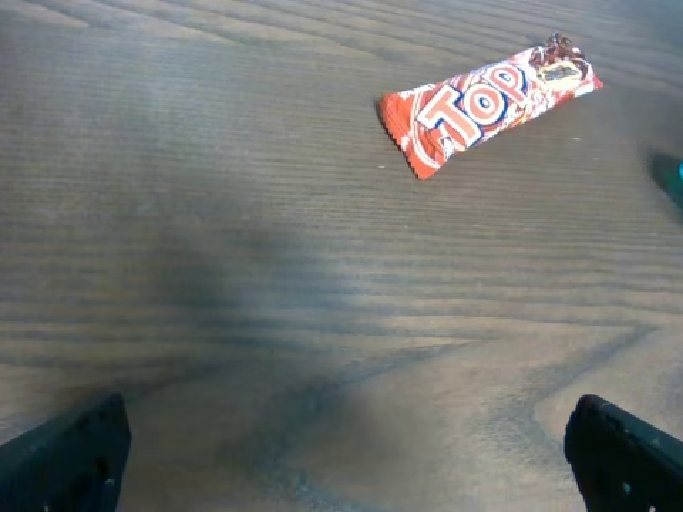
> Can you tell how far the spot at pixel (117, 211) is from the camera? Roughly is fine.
20 cm
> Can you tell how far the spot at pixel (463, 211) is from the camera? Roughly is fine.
25 cm
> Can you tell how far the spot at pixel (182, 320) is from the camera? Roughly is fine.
18 cm
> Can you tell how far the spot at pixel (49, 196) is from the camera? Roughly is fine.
19 cm
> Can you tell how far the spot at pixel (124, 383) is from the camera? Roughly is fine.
17 cm
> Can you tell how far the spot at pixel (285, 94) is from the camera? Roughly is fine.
25 cm
